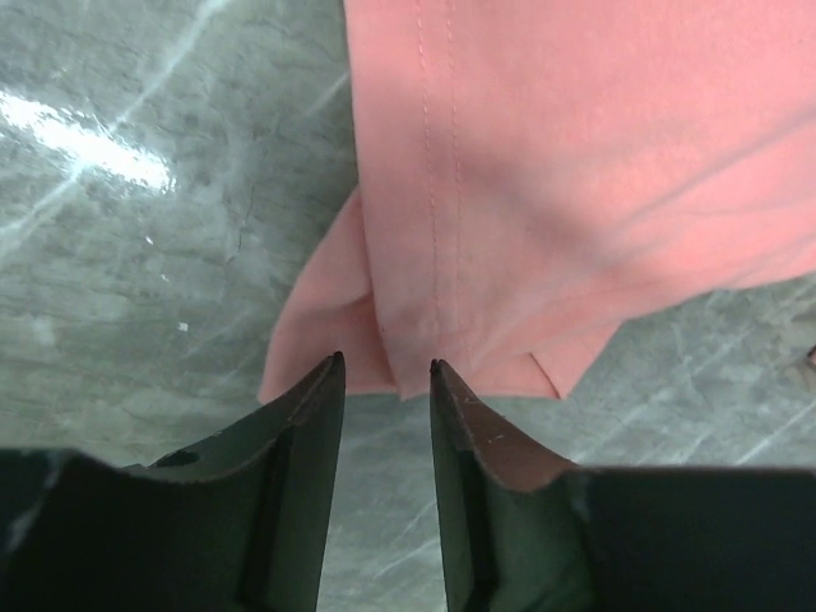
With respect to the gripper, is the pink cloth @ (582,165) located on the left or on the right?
Right
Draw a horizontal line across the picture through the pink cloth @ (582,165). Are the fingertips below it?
Yes
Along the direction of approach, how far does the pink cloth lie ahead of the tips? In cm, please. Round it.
3 centimeters
